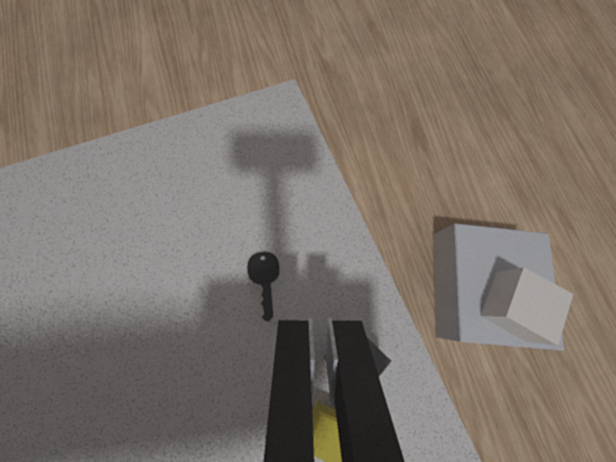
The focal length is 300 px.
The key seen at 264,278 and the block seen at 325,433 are 106mm apart.
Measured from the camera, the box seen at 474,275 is 204mm away.
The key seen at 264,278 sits 223mm from the camera.
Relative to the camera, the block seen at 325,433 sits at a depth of 181mm.
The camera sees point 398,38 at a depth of 297mm.
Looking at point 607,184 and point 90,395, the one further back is point 607,184.
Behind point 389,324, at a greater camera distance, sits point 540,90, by 69mm.
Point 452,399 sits 214mm from the camera.
